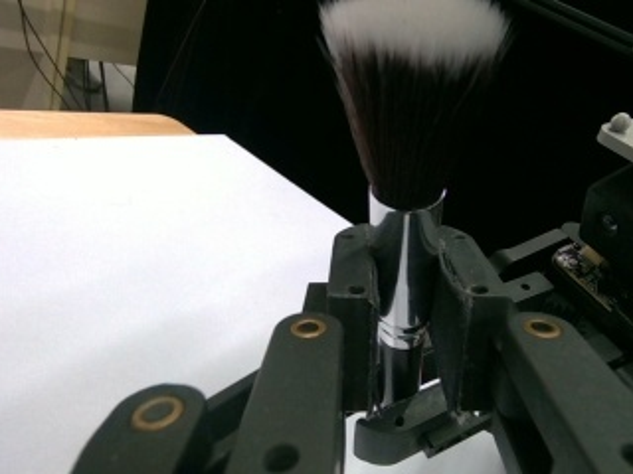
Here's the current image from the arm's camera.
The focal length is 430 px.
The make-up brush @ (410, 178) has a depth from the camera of 8 centimetres.
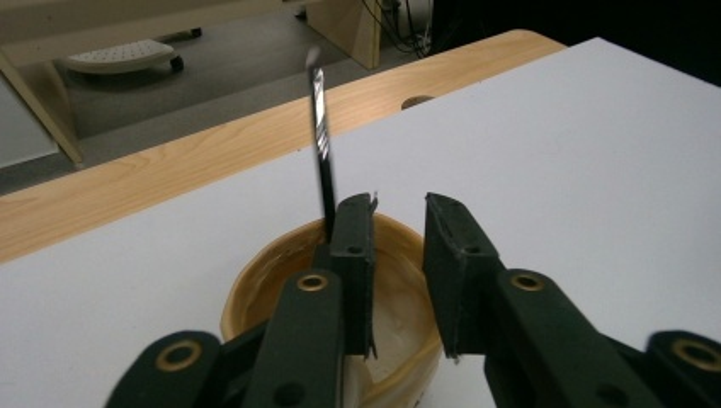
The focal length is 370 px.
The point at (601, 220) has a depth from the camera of 25 centimetres.
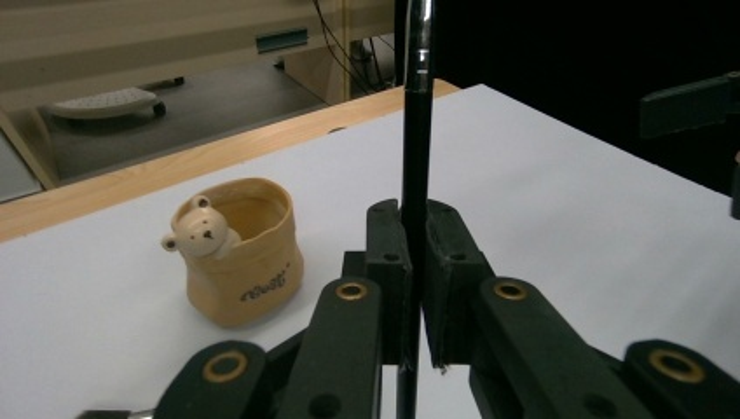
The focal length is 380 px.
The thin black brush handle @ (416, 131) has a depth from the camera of 9 centimetres.
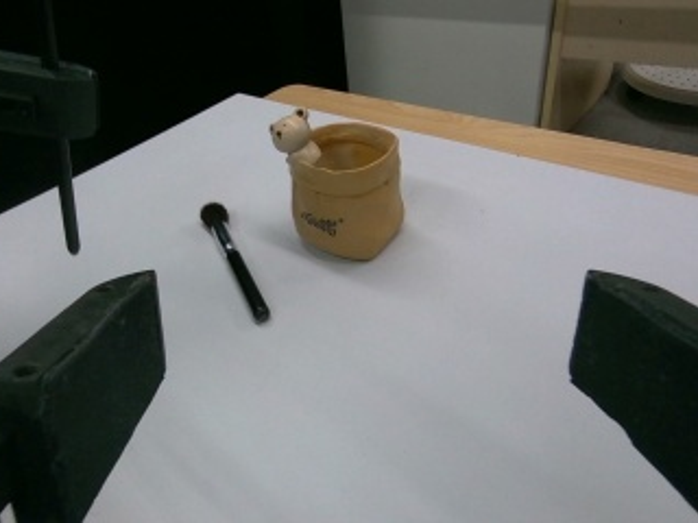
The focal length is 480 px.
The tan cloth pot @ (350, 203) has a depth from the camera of 32 centimetres.
